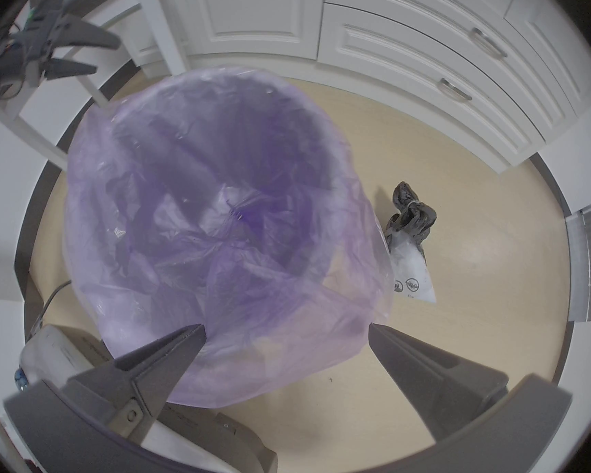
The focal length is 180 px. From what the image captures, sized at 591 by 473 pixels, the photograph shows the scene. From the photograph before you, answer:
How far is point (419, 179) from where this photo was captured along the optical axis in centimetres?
40.1

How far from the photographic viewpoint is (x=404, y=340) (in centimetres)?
6.8

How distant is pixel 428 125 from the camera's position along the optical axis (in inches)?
18.28

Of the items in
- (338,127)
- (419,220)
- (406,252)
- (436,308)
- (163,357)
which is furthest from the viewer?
(338,127)

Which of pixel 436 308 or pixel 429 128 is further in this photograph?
pixel 429 128

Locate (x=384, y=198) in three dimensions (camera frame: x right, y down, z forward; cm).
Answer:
(20.4, -8.5, 37.8)

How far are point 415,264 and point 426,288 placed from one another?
4.3 centimetres

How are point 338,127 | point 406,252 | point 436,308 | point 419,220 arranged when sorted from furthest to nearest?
point 338,127 → point 436,308 → point 406,252 → point 419,220

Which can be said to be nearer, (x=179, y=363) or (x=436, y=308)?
(x=179, y=363)

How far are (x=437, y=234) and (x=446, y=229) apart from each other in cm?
3.8

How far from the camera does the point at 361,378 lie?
28.0 centimetres

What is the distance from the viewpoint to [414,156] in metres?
0.422

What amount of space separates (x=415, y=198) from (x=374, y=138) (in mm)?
237

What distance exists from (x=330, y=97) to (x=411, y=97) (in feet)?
0.834

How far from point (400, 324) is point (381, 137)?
0.464m

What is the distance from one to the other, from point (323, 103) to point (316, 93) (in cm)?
5.7

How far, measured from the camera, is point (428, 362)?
1.89 inches

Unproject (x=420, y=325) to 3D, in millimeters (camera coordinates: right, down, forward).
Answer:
(269, 188, 311)

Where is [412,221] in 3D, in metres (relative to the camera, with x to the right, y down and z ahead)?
(0.182, -0.024, 0.249)

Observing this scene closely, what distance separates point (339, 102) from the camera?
456 mm

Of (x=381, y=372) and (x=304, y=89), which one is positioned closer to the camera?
(x=381, y=372)

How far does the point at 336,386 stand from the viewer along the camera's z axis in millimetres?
274

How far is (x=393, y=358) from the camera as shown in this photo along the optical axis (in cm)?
6.8
